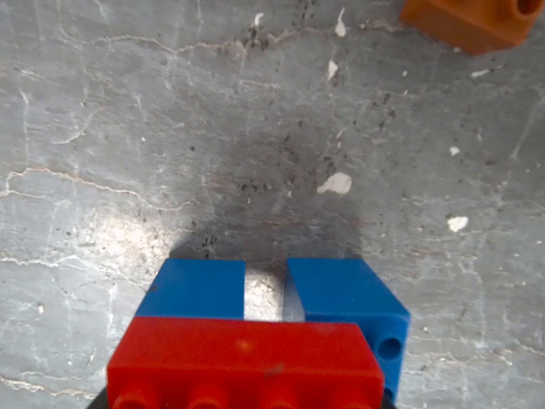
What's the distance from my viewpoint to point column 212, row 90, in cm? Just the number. 11.4
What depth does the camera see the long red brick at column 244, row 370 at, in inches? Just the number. 2.6
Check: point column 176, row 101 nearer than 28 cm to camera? yes
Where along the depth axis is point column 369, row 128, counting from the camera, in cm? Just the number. 12.4
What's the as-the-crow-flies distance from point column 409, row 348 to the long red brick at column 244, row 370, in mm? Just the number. 109
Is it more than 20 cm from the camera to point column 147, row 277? no
